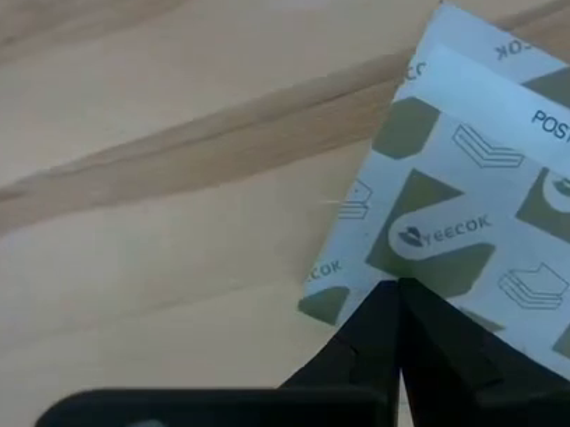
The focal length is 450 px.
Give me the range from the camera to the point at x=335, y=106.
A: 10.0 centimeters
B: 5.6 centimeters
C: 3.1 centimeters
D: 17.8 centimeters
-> A
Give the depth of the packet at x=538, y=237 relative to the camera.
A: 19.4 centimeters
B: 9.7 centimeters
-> B
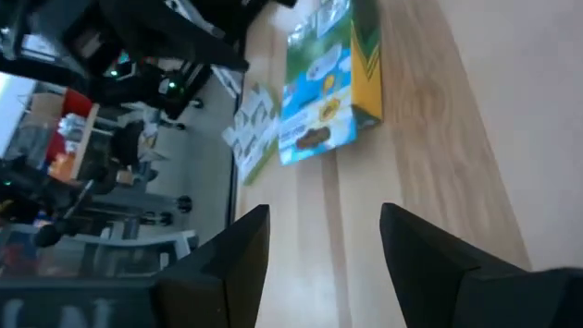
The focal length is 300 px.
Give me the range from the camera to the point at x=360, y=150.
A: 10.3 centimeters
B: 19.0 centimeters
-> B
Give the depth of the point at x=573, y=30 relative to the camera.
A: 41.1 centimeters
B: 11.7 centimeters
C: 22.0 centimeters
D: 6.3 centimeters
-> B
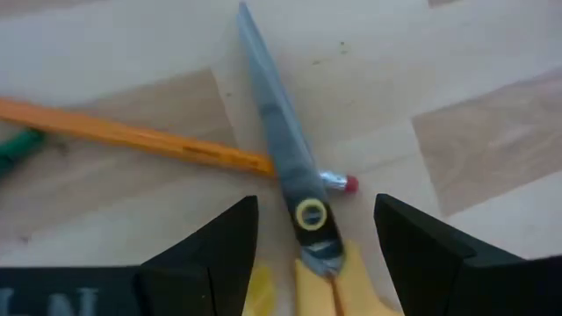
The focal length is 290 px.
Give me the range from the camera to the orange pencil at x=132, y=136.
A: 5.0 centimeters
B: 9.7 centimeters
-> B
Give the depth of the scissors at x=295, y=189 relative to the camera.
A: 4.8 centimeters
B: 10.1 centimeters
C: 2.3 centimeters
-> B
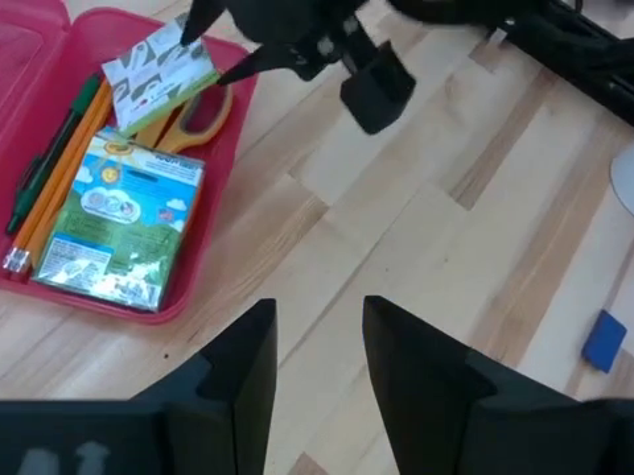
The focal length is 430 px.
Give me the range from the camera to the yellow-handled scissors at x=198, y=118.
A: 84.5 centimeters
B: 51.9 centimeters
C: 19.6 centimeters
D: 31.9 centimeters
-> D
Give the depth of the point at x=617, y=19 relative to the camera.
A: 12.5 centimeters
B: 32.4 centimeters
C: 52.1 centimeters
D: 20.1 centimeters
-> C
